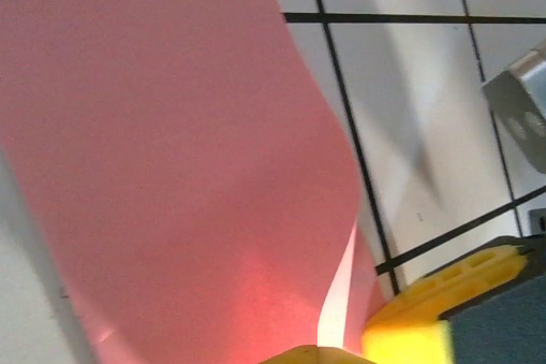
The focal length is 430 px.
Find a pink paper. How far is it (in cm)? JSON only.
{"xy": [166, 130], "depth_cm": 12.5}
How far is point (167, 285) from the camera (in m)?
0.121
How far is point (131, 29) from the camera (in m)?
0.122
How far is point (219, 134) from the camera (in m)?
0.134
